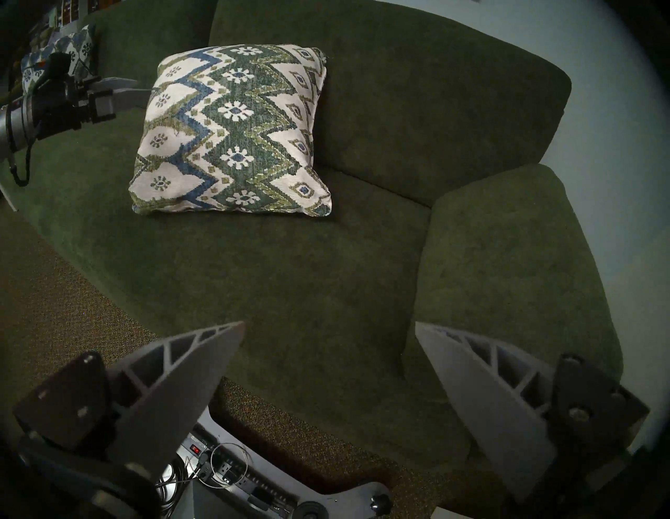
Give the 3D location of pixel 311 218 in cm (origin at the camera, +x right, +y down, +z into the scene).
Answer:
(-4.5, -9.0, 58.4)

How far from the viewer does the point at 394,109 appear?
1.907ft

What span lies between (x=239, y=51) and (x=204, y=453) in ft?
3.169

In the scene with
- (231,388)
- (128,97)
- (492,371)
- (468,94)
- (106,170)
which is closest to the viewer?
(492,371)

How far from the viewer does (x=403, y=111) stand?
22.72 inches

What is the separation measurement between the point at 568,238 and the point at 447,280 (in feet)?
0.625

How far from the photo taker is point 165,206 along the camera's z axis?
478 millimetres

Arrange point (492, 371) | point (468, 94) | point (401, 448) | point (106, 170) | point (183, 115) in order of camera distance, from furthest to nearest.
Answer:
point (106, 170) → point (468, 94) → point (183, 115) → point (401, 448) → point (492, 371)

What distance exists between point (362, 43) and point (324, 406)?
767 mm

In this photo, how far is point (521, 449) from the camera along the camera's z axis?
49mm

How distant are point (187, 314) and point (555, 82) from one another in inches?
36.62

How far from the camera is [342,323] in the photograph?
0.444 metres

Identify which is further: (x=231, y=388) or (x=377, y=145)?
(x=231, y=388)

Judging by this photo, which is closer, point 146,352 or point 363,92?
point 146,352

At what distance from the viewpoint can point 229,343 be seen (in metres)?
0.094

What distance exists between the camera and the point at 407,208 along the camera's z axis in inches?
26.07

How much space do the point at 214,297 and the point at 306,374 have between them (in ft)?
0.697

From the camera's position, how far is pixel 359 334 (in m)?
0.437

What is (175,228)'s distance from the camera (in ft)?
1.680

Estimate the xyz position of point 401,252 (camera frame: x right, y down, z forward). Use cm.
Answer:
(15.8, -1.2, 56.3)

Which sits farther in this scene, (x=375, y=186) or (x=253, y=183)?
(x=375, y=186)

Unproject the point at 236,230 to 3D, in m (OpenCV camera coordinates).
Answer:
(-0.199, -0.057, 0.531)

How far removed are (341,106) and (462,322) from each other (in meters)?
0.572
